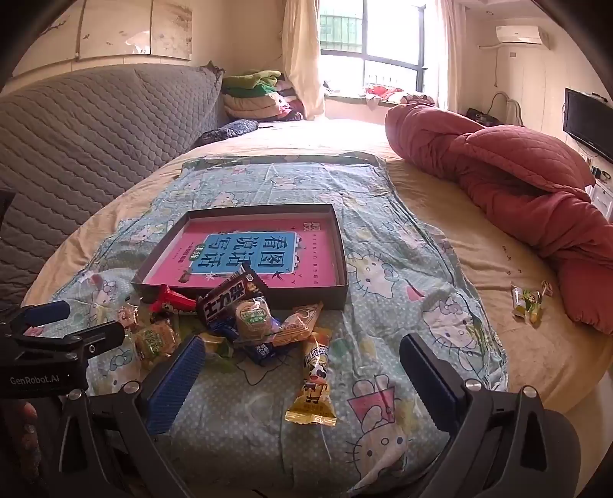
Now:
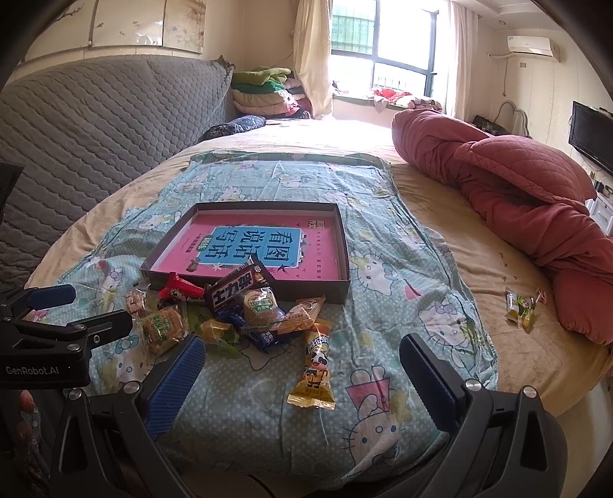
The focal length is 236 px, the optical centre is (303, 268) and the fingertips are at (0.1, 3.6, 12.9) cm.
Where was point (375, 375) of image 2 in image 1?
[378, 385]
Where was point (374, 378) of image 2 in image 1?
[378, 388]
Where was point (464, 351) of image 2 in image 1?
[472, 352]
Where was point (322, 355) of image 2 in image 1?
[321, 368]
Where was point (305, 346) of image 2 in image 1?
[303, 358]
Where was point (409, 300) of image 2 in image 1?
[412, 301]
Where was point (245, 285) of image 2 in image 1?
[237, 296]
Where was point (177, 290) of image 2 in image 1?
[168, 303]
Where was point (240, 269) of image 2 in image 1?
[231, 278]
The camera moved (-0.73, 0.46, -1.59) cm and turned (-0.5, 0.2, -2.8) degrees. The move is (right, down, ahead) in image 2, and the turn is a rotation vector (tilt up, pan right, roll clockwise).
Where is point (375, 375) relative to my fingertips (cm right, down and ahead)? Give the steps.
Match in image 1: (378, 385)
Lens distortion: too large to triangulate
Depth by eye ≈ 21.8 cm
Right of the camera ≈ 7.4 cm
Down from the camera ≈ 11.0 cm
Offset = (right, down, depth) − fingertips = (7.4, 11.0, 21.8) − (0.1, 3.6, 12.9) = (7.3, 7.4, 8.9) cm
Between the fingers? no
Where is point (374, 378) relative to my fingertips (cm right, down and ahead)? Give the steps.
Match in image 1: (378, 388)
Lens distortion: too large to triangulate
Depth by eye ≈ 21.6 cm
Right of the camera ≈ 7.3 cm
Down from the camera ≈ 11.4 cm
Offset = (right, down, depth) − fingertips = (7.3, 11.4, 21.6) − (0.1, 3.6, 12.9) = (7.2, 7.8, 8.7) cm
Between the fingers? no
